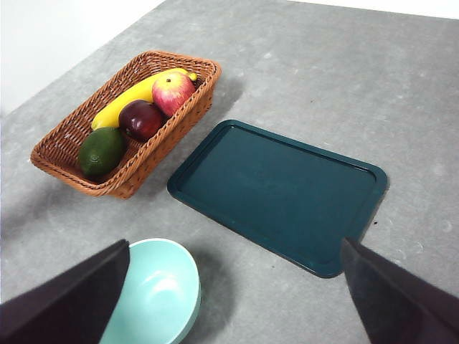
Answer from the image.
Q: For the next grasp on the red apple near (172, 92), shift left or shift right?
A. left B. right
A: A
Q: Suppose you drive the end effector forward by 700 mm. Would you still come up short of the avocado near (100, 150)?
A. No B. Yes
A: A
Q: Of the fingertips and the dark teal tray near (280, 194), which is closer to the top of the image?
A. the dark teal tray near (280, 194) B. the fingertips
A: A
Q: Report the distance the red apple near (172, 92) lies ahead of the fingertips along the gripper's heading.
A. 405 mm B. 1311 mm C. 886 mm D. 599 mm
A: A
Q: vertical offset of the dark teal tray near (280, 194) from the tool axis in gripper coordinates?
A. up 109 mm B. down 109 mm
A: B
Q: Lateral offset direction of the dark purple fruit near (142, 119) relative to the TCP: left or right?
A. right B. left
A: B
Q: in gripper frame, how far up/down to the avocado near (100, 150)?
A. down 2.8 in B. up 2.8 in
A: A
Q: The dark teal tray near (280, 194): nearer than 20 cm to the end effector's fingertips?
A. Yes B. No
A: B
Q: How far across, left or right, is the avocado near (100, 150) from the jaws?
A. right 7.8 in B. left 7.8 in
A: B
